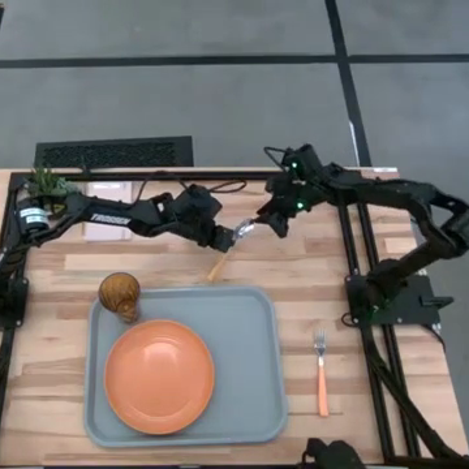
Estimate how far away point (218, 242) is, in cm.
93.4
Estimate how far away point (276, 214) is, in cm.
95.4
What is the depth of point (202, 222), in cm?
97.3
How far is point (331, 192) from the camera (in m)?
0.861
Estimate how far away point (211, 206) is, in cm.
97.0
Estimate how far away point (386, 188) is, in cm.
76.5
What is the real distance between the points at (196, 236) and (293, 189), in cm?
25.5
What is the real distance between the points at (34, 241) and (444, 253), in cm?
70.8
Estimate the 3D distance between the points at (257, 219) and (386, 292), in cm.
33.4
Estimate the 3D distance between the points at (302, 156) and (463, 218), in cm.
33.4
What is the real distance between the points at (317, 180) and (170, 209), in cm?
32.4
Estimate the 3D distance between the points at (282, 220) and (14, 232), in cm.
57.2
